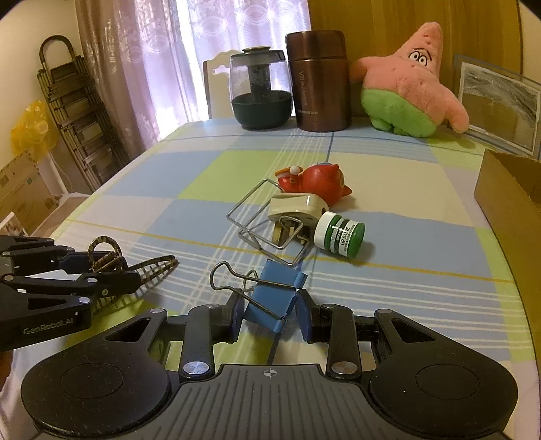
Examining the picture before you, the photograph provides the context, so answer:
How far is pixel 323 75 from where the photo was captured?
1.203ft

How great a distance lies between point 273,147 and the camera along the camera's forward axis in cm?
39.7

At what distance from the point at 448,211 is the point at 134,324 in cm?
28.7

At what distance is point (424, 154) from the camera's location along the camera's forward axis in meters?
0.324

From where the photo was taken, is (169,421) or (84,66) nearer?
(169,421)

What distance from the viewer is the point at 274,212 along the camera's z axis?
211mm

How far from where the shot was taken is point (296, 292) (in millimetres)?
131

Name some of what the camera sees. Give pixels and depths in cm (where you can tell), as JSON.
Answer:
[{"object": "blue metal binder clip", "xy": [271, 305], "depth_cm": 13.0}, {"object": "bent wire stand", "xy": [267, 223]}, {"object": "cream wall plug", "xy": [298, 210], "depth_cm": 19.5}]

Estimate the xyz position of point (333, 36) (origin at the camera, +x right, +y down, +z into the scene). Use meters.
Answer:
(0.111, -0.335, 0.324)

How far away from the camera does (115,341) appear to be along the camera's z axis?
0.067 m

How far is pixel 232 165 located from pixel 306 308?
296 mm

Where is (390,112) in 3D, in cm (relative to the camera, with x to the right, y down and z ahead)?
(20.4, -20.4, 35.6)

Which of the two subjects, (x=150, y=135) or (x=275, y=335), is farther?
(x=150, y=135)

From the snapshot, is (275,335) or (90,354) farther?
(275,335)

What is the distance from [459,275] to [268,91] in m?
0.448

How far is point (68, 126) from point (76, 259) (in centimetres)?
199.7

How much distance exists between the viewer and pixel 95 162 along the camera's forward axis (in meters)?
1.656

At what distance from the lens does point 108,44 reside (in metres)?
1.170
